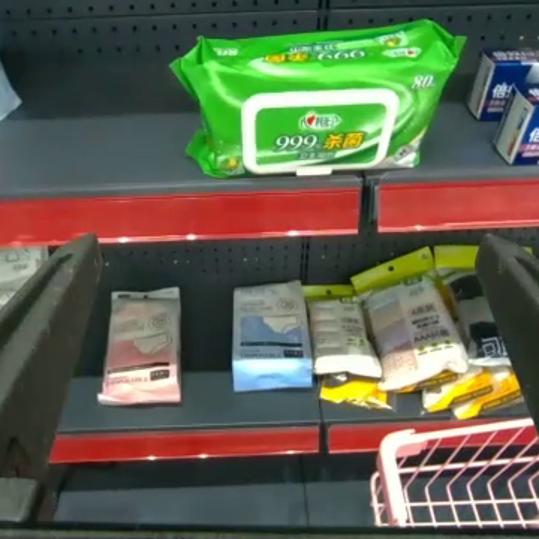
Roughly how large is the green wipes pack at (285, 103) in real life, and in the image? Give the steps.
Physical size ≈ 16.9 cm
Edges: (201, 110), (440, 92)
Size in pixels = √((440 - 201)² + (110 - 92)²) = 240 px
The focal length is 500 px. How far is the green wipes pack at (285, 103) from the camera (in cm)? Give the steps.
Distance from the camera = focal length × physical size / size in pixels = 500 × 16.9 / 240 = 35.2 cm
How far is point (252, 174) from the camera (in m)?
0.393
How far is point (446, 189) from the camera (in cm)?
39.1
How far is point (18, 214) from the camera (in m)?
0.402
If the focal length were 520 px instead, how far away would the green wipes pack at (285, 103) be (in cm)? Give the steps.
Distance from the camera = focal length × physical size / size in pixels = 520 × 16.9 / 240 = 36.6 cm
